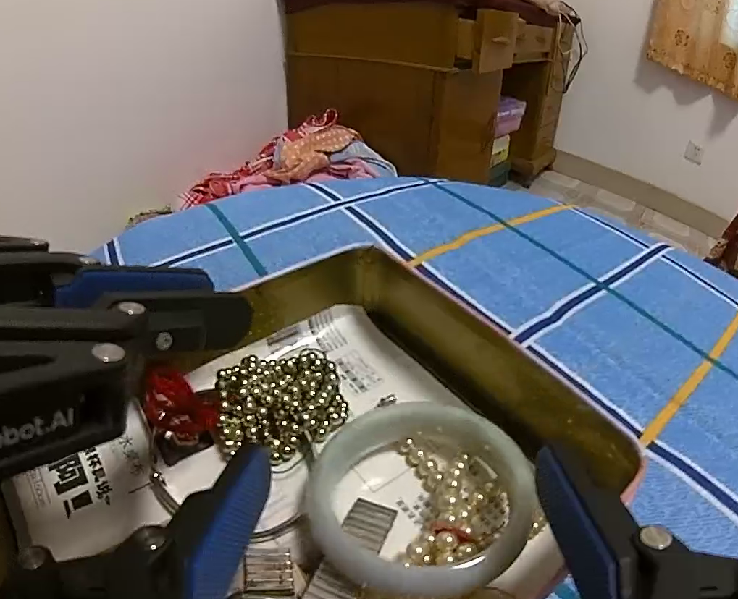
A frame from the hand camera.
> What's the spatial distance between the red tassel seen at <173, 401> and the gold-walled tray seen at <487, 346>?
12.2 cm
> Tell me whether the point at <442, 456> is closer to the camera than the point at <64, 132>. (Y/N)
Y
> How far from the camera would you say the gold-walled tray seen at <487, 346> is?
15.6 cm
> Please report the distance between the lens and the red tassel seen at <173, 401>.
15.8 cm
